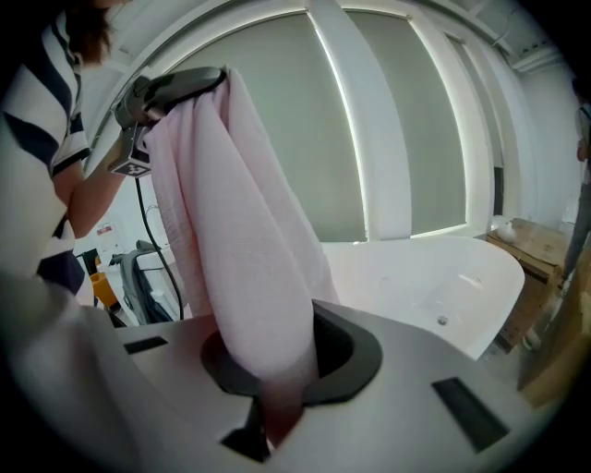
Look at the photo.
Does the camera see the spot at pixel (342,321) at a greater distance than the spot at pixel (294,181)?
=> no
Looking at this photo, is the spot at pixel (343,207) or the spot at pixel (397,234) farther from where the picture was taken?
=> Probably the spot at pixel (343,207).
how far away is the spot at pixel (373,275) from the camera in this shot
=> Roughly 68.2 cm from the viewpoint.
The spot at pixel (355,126) — depth?
=> Depth: 67.9 cm.
I want to know how far the spot at pixel (294,181) is from the spot at pixel (343,207).
=> Roughly 35.4 cm in a straight line.
100 cm — is the spot at pixel (365,275) closer than that to the camera?
=> yes
